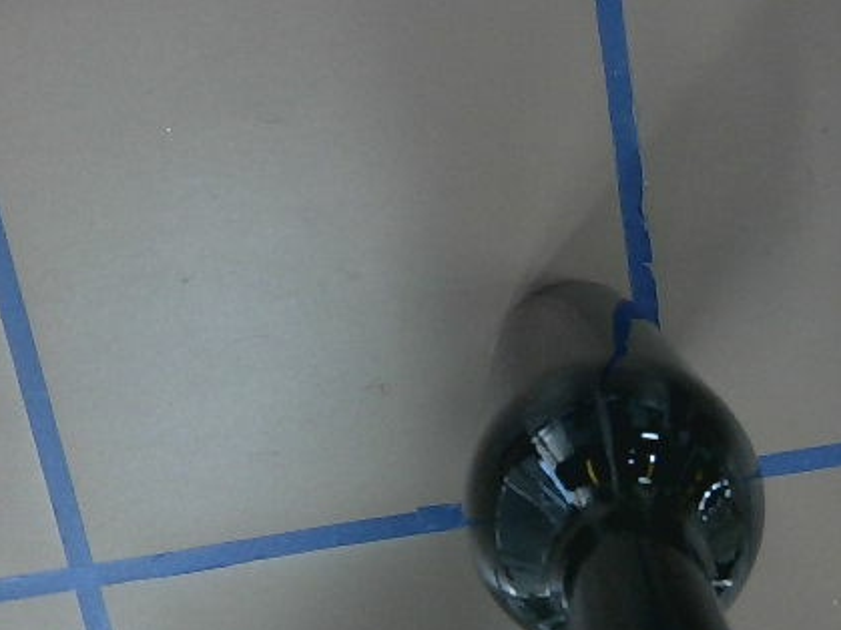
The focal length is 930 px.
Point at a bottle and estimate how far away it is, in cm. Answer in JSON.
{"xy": [615, 504], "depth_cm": 19.7}
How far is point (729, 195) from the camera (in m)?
0.357
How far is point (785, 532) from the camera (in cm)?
38.8
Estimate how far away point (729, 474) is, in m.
0.214
